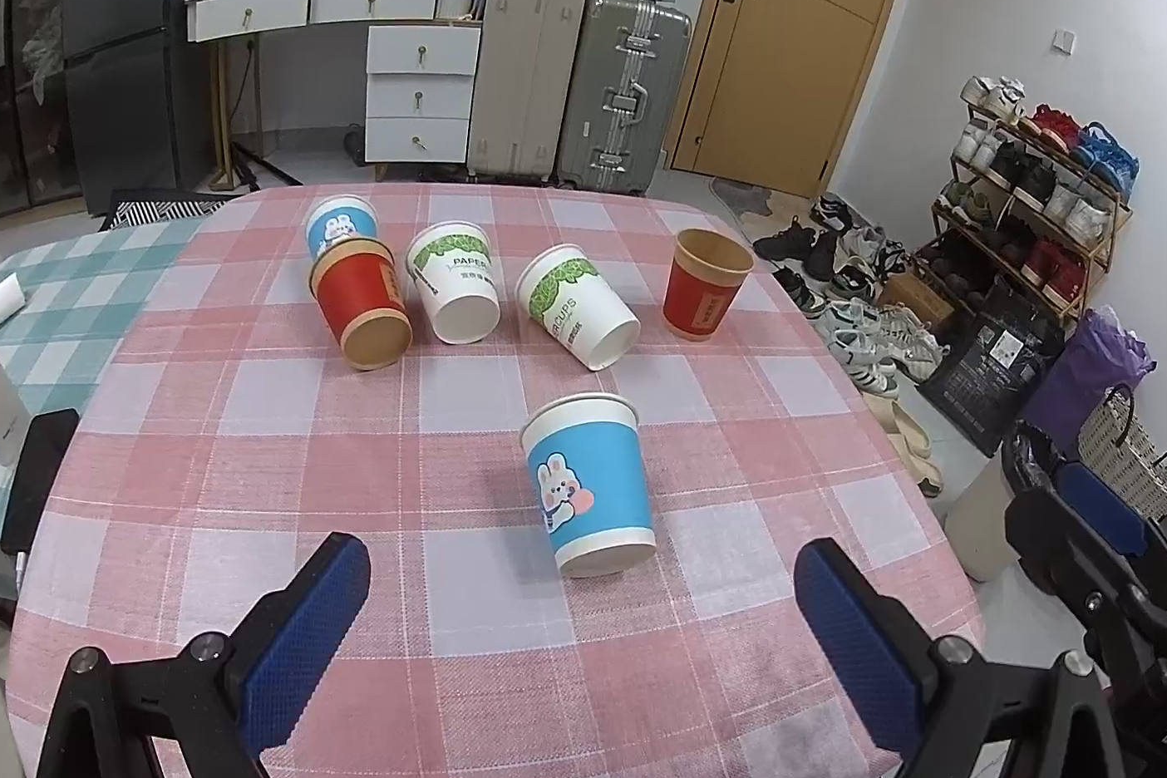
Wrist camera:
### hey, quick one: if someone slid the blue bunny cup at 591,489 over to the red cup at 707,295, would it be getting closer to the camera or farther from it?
farther

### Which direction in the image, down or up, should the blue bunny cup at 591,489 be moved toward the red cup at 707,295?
up

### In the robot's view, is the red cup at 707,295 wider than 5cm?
Yes.

